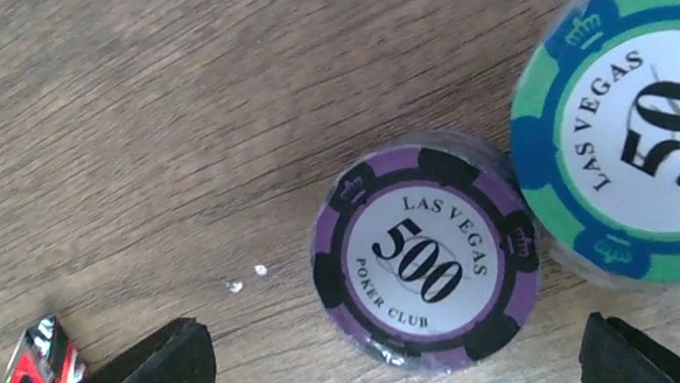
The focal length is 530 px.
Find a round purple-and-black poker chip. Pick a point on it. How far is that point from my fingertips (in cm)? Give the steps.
Where the fingertips would meet: pixel (396, 351), depth ~ 9.5 cm
Round purple-and-black poker chip: pixel (425, 246), depth ~ 9.0 cm
Forward = object depth - fingertip depth = 9.0 - 9.5 = -0.5 cm
Right of the fingertips ~ 0.5 cm
Down from the fingertips ~ -1.9 cm
Distance = sqrt(forward**2 + right**2 + down**2) = sqrt((-0.5)**2 + 0.5**2 + (-1.9)**2) = 2.0 cm
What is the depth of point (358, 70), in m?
0.112
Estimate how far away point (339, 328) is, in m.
0.095
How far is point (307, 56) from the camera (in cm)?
11.5
